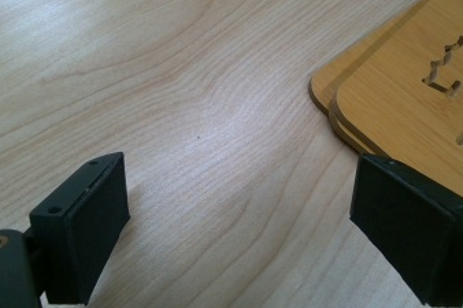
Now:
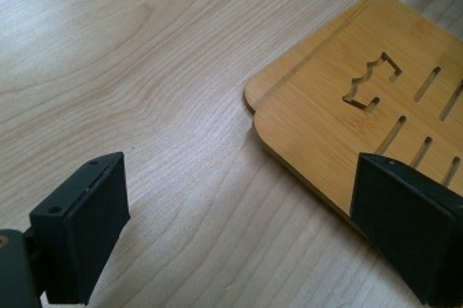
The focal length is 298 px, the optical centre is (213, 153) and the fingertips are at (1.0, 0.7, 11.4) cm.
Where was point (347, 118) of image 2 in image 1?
[428, 100]
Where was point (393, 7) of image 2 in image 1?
out of view
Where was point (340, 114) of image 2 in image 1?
[421, 96]
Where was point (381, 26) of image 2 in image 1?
[457, 9]
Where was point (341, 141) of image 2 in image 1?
[424, 123]
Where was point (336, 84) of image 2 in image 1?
[415, 66]
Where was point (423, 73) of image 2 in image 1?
out of view
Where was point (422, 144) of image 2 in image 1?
out of view
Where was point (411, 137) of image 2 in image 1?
out of view
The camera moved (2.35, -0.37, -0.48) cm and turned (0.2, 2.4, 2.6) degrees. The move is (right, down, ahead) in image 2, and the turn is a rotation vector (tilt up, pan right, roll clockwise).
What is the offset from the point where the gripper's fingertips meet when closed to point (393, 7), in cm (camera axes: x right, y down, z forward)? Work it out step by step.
Match in image 1: out of view, so can't triangulate
Depth by eye ≈ 18.5 cm
Right of the camera ≈ 11.3 cm
Down from the camera ≈ -9.2 cm
Offset = (right, down, depth) − fingertips = (11.3, -9.2, 18.5) − (1.0, 0.7, 11.4) = (10.3, -9.9, 7.1) cm
Between the fingers? no
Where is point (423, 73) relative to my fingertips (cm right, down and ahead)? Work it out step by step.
Match in image 1: out of view, so can't triangulate
Depth by eye ≈ 16.5 cm
Right of the camera ≈ 11.8 cm
Down from the camera ≈ -4.5 cm
Offset = (right, down, depth) − fingertips = (11.8, -4.5, 16.5) − (1.0, 0.7, 11.4) = (10.8, -5.2, 5.1) cm
Between the fingers? no
